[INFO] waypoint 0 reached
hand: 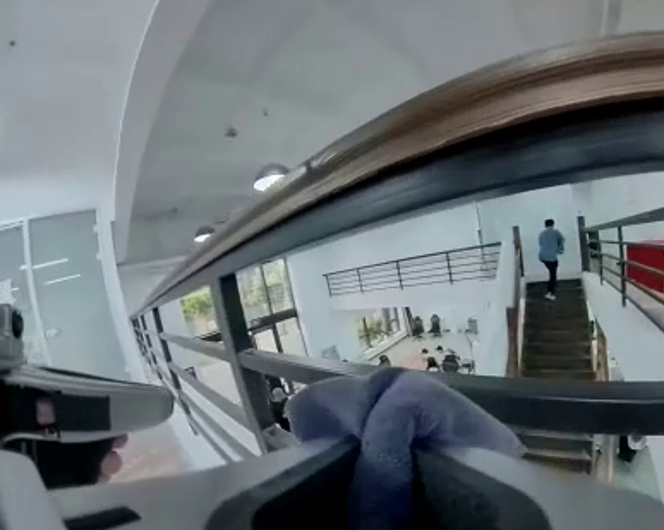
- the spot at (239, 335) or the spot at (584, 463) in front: The spot at (239, 335).
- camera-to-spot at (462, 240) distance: 6.34 m.
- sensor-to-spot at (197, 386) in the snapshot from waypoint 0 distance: 0.93 m.
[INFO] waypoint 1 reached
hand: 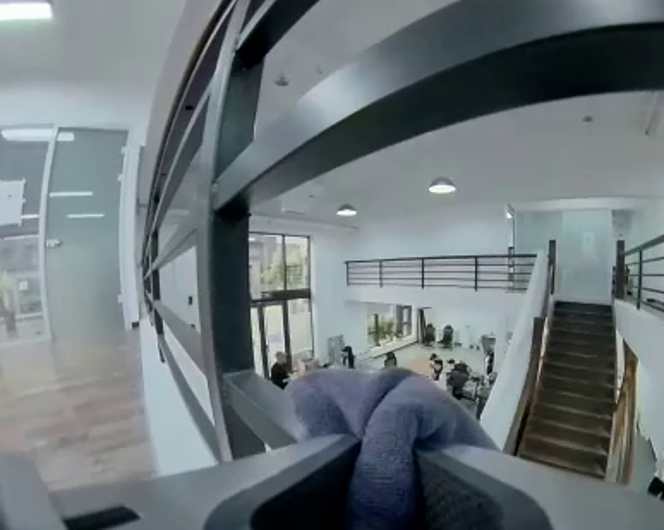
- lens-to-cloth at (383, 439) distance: 0.09 m.
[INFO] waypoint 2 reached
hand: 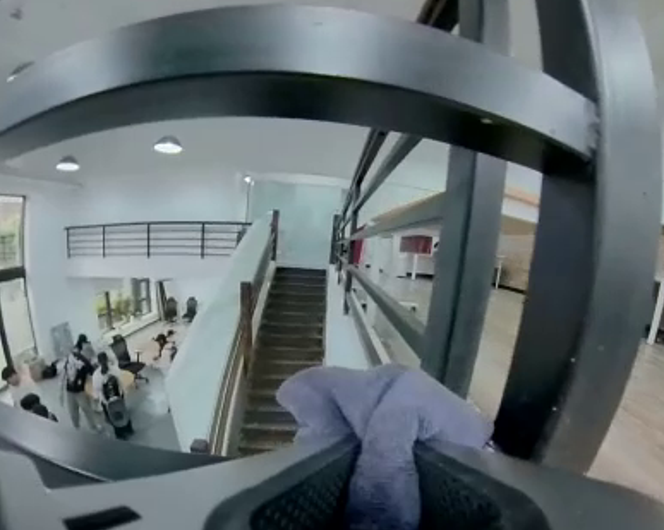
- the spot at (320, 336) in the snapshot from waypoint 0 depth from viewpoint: 9.28 m.
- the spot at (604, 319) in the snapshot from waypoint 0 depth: 2.23 m.
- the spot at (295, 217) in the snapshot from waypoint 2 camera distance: 8.10 m.
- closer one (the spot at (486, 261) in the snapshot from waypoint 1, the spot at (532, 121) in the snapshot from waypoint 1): The spot at (532, 121) in the snapshot from waypoint 1.
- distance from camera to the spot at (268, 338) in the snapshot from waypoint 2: 4.73 m.
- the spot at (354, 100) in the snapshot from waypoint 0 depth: 4.20 m.
